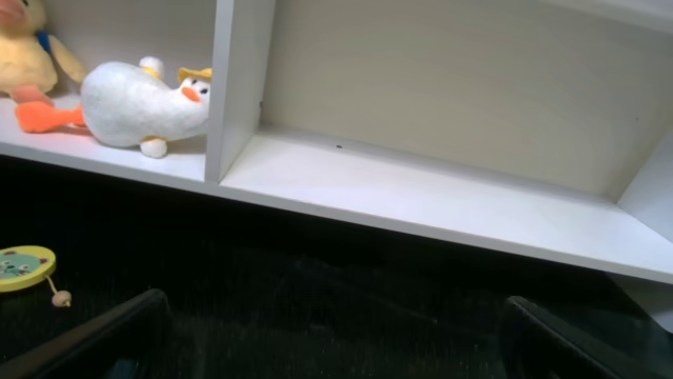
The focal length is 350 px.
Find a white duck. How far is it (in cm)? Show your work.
Location: (134, 112)
Edges: (106, 143), (122, 63)
Span in pixels = √((122 - 106)² + (143 - 63)²) = 82 px
Physical span ≈ 7.0 cm
Distance = focal length · physical span / span in pixels = 350 · 7.0 / 82 = 29.9 cm
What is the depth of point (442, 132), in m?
0.482
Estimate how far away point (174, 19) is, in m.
0.396
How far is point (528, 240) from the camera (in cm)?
34.1
